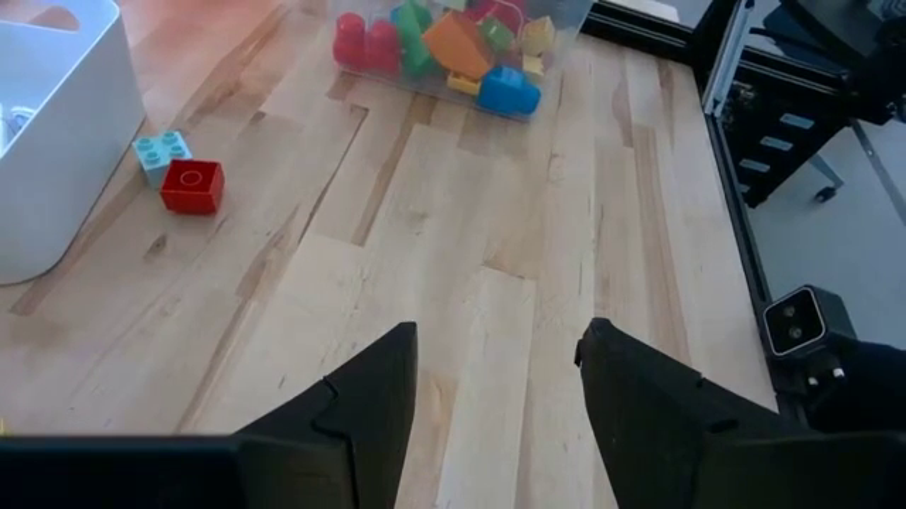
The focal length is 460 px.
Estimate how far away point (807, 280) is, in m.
1.747
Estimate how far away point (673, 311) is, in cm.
35.9
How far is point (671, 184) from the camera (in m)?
0.456
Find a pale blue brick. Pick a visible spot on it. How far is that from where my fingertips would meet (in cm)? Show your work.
Where the fingertips would meet: at (499, 338), depth ≈ 11.0 cm
Pale blue brick: at (162, 149), depth ≈ 32.5 cm
Ahead = object depth - fingertip depth = 32.5 - 11.0 = 21.5 cm
Right of the fingertips ≈ -22.1 cm
Down from the fingertips ≈ -9.8 cm
Straight-line distance = sqrt(ahead^2 + right^2 + down^2) = sqrt(21.5^2 + (-22.1)^2 + (-9.8)^2) = 32.4 cm
